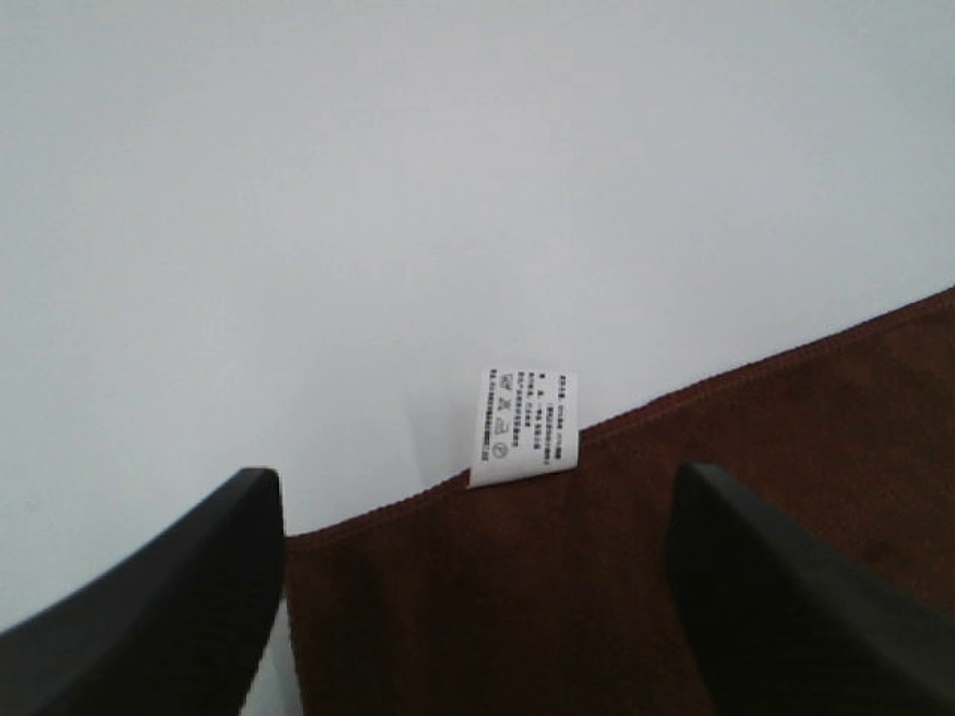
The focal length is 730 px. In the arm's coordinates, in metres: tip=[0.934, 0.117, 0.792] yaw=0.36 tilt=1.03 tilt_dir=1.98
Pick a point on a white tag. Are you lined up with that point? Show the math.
White tag: at (521, 427)
Where the gripper would land if lowered vertically: (492, 644)
Offset right in the picture ≈ 0.010 m
Offset up in the picture ≈ 0.057 m
Picture right, in the arm's axes = (cos(yaw), sin(yaw)) = (cos(0.36), sin(0.36)) = (0.936, 0.352)
Picture up, in the arm's axes = (-sin(yaw), cos(yaw)) = (-0.352, 0.936)
Move = offset right × picture right + offset up × picture up = 0.010 × (0.936, 0.352) + 0.057 × (-0.352, 0.936) = (-0.011, 0.057) m
Target = tip + move = (0.934, 0.117) + (-0.011, 0.057) = (0.923, 0.174) m
Distance to move = √((-0.011)² + 0.057²) = 0.058 m
Lined up (within 0.02 m)? 0.058 ≥ 0.02, so no
